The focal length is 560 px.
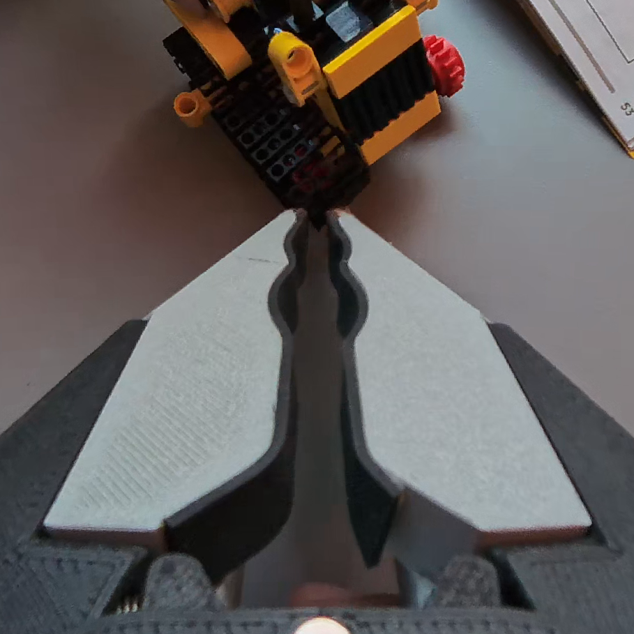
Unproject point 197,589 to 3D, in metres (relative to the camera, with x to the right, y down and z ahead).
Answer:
(-0.012, 0.027, 0.060)

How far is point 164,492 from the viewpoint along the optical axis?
0.070 m

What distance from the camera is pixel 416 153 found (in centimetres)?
16.4

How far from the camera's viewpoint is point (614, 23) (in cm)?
15.2

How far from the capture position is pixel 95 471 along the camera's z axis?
0.239 feet

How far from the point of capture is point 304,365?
0.519ft

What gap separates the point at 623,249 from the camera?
149 mm

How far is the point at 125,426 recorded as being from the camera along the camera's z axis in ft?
0.257

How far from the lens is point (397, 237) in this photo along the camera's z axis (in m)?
0.161

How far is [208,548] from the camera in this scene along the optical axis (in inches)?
2.75
